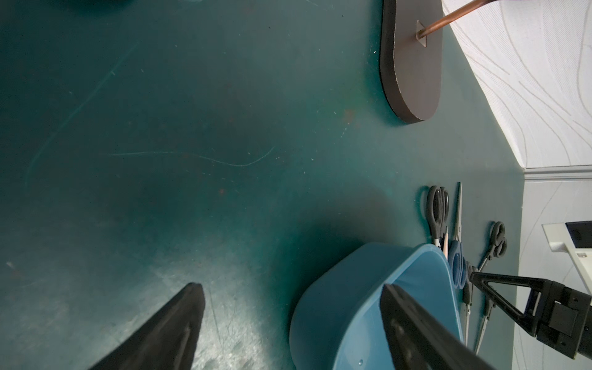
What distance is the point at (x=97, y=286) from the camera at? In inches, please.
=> about 4 inches
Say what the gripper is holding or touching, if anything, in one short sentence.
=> The gripper does not appear to be holding anything.
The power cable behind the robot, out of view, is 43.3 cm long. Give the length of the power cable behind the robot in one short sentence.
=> The power cable is 43.3 cm long.
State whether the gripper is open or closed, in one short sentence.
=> The gripper is open.
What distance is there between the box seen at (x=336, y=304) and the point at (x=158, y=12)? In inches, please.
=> about 8 inches
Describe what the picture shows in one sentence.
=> A dark green, scratched tabletop holds a blue plastic container, several pairs of scissors and a dark flat base with a copper-coloured rod, with two black gripper fingers at the bottom edge.
